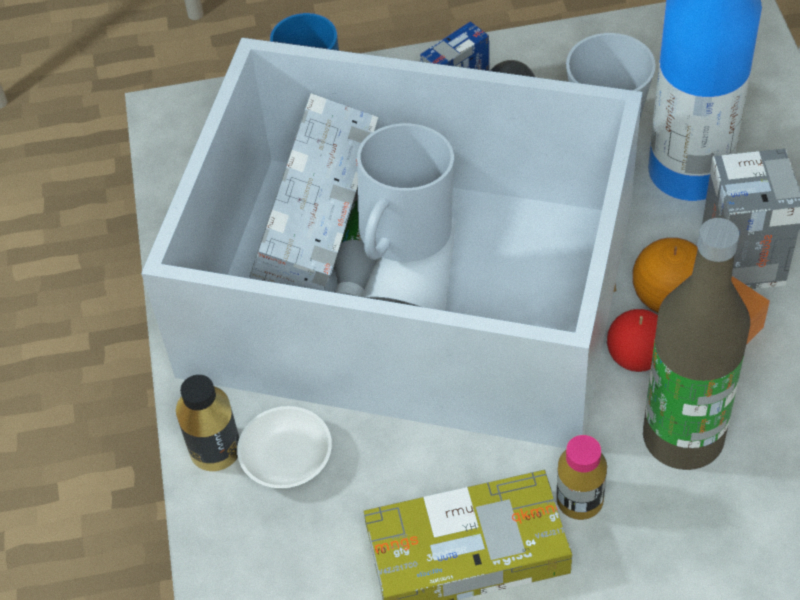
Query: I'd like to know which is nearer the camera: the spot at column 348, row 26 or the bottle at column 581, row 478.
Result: bottle at column 581, row 478
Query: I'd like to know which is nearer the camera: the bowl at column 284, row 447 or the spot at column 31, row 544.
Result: bowl at column 284, row 447
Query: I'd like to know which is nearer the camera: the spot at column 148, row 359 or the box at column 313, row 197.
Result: box at column 313, row 197
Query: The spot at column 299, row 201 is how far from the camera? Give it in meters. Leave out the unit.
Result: 1.46
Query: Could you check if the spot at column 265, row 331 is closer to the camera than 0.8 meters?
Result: Nope
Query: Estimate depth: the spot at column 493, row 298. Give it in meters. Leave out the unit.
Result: 1.53
